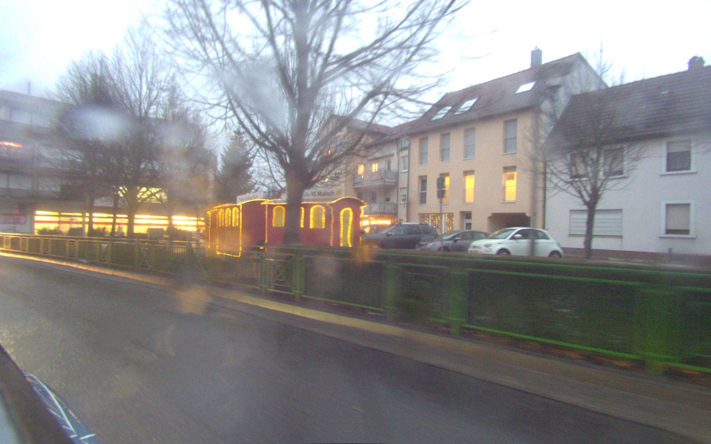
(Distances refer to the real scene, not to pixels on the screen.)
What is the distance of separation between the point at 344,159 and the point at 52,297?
22.1 feet

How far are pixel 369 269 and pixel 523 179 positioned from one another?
19.9 metres

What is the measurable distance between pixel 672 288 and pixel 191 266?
9.06m

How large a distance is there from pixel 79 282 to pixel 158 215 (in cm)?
3513

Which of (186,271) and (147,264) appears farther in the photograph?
(147,264)

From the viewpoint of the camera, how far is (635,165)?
18.6m

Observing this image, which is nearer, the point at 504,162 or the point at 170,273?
the point at 170,273

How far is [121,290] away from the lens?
8.38 metres

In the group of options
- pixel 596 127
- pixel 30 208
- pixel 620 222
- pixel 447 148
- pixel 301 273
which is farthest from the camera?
pixel 30 208

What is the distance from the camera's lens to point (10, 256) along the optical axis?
1798 cm

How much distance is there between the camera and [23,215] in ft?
114

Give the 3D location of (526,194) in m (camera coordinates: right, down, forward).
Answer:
(10.65, -1.54, 22.36)

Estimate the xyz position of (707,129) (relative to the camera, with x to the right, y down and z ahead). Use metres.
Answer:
(16.12, -3.99, 16.64)

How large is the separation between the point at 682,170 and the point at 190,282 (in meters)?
21.3

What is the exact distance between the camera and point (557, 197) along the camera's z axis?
69.9 ft

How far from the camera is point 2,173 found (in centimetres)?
3358

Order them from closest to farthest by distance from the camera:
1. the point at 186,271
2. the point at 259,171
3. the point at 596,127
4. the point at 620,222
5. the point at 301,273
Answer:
the point at 301,273
the point at 186,271
the point at 596,127
the point at 259,171
the point at 620,222

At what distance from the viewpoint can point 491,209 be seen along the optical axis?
23955 mm

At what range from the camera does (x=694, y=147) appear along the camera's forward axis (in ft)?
55.7

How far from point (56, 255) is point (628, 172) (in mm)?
26745

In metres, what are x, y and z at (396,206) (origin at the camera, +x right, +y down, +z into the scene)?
(4.11, -1.24, 32.80)

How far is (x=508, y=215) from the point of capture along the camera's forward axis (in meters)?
25.6

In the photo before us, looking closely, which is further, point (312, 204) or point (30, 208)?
point (30, 208)
